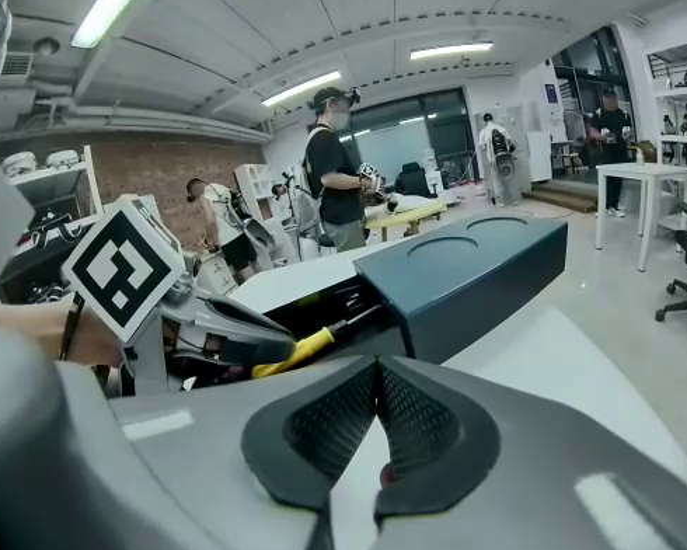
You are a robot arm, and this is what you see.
### Which of the two, the surface at [370, 153] or the surface at [515, 261], is further from the camera?
The surface at [370, 153].

### Please identify which of the surface at [492, 202] and the surface at [575, 258] is nearest the camera.
The surface at [575, 258].

### Give me the range from the camera to the surface at [471, 178].
3.70 meters.

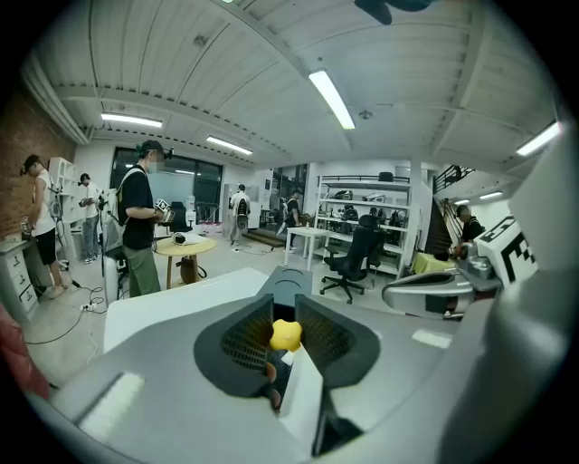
### Which of the two, the surface at [257, 267] or the surface at [223, 195], is further from the camera?
The surface at [223, 195].

### Please identify which of the surface at [224, 237] and the surface at [265, 209] is nearest the camera.
The surface at [224, 237].

### Give me the range from the camera to the surface at [227, 192].
4.28 meters.

